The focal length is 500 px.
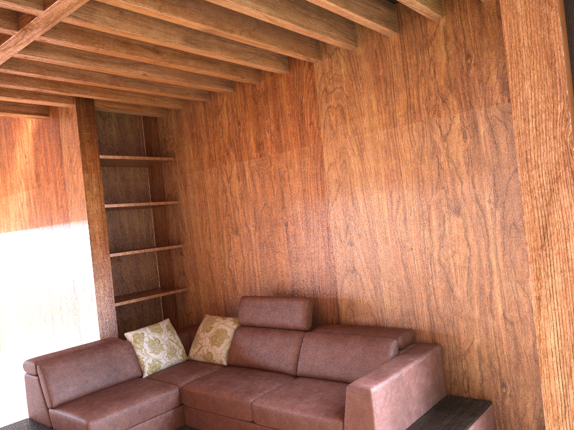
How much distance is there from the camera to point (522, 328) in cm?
257

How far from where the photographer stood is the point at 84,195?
12.0 ft

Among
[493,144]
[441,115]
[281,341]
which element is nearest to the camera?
[493,144]

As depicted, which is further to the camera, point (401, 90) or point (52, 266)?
point (52, 266)

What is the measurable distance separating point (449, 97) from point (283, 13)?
3.30ft

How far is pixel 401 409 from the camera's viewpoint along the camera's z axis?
243 centimetres

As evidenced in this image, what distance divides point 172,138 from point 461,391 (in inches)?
119

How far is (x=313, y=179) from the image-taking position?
337 cm

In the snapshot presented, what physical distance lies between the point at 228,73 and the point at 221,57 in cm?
38

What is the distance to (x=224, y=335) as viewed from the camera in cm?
355

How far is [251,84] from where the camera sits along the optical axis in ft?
12.1

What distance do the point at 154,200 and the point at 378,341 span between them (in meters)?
2.62

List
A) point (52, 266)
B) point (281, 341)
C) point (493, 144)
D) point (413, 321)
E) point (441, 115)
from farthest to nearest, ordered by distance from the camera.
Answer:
point (52, 266) > point (281, 341) > point (413, 321) > point (441, 115) > point (493, 144)

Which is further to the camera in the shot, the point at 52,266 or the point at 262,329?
the point at 52,266

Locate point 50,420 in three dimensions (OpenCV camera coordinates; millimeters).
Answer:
(-1477, 1225, 2997)

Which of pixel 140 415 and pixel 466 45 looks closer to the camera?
pixel 466 45

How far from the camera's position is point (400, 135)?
2.94 meters

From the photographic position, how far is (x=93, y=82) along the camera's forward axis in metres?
3.23

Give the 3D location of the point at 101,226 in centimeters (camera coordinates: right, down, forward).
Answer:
(-146, 7, 375)

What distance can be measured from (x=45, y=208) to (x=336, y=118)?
2.56 m

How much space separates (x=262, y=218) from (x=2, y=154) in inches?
105

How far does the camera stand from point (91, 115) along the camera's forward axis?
12.3 feet

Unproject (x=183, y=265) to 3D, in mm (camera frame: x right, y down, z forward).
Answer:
(-973, 413, 4334)
